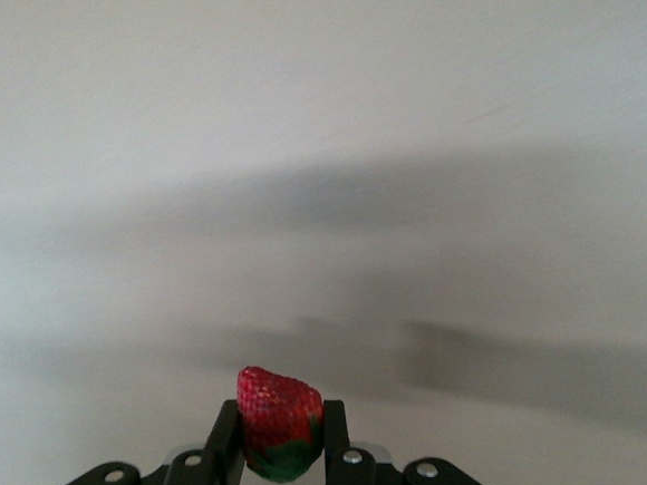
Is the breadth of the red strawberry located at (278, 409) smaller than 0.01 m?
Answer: No
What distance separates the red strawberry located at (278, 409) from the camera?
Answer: About 137 mm
